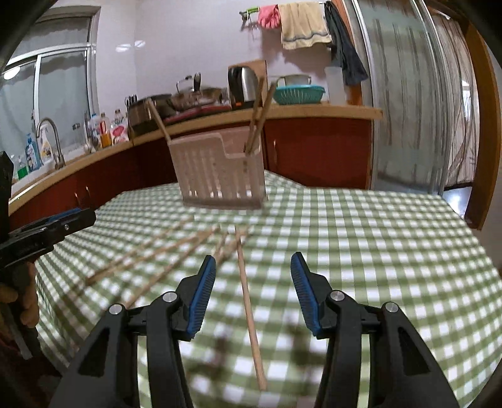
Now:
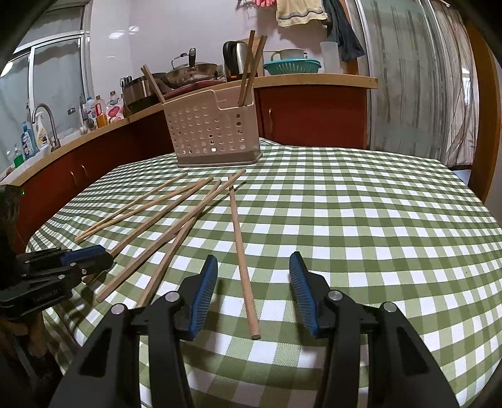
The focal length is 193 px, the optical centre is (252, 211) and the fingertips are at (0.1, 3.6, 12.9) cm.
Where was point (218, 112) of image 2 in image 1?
[225, 159]
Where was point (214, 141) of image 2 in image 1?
[220, 187]
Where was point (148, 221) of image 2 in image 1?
[159, 272]
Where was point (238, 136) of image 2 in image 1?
[244, 183]
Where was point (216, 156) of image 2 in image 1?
[222, 202]
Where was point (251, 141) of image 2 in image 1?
[257, 186]
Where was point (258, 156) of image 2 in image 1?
[263, 199]
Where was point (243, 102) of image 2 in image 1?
[250, 149]
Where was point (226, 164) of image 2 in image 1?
[232, 209]
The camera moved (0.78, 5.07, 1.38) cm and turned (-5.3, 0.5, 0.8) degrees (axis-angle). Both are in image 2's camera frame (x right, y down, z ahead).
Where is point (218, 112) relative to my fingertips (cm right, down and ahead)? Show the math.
In image 1: (225, 159)
Lens distortion: too large to triangulate
Depth ≈ 29.4 cm
Right of the camera ≈ -5.7 cm
Down from the camera ≈ -16.8 cm
Offset = (right, down, depth) − fingertips = (-5.7, -16.8, 29.4) − (0.1, 3.6, 12.9) = (-5.8, -20.4, 16.5) cm
Is that point where the fingertips would close? no
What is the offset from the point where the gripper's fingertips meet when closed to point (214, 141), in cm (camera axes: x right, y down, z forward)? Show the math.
In image 1: (220, 187)
Lens distortion: too large to triangulate
Depth ≈ 33.2 cm
Right of the camera ≈ -6.9 cm
Down from the camera ≈ -12.8 cm
Offset = (right, down, depth) − fingertips = (-6.9, -12.8, 33.2) − (0.1, 3.6, 12.9) = (-7.0, -16.4, 20.3) cm
Is that point where the fingertips would close? no
